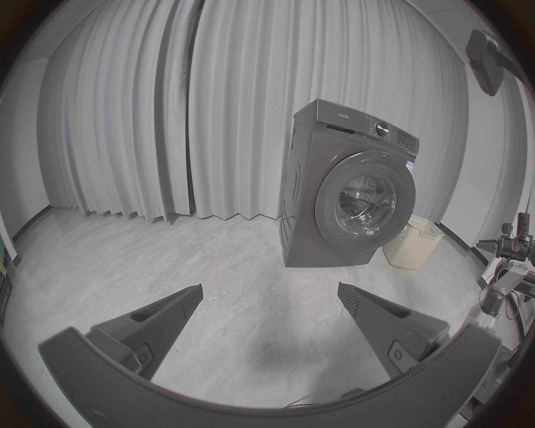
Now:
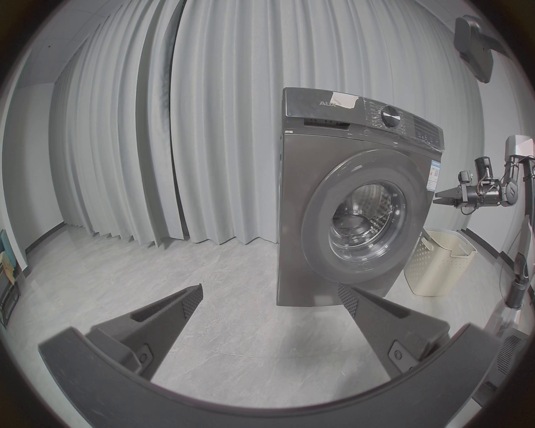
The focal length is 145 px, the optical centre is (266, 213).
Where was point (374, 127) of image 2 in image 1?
[370, 135]
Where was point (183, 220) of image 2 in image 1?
[191, 197]
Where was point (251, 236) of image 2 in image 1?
[254, 213]
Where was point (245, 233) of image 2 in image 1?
[251, 210]
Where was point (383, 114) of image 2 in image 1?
[377, 126]
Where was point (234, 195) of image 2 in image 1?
[243, 175]
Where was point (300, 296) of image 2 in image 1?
[306, 256]
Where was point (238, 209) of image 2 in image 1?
[246, 188]
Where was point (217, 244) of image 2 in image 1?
[223, 219]
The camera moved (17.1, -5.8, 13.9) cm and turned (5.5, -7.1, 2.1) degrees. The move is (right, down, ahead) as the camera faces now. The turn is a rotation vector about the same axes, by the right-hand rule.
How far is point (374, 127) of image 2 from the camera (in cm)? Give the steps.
Match in image 1: (370, 135)
Lens distortion: too large to triangulate
Depth ≈ 28.7 cm
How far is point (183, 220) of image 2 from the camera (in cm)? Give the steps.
Match in image 1: (191, 197)
Lens distortion: too large to triangulate
Depth ≈ 103.7 cm
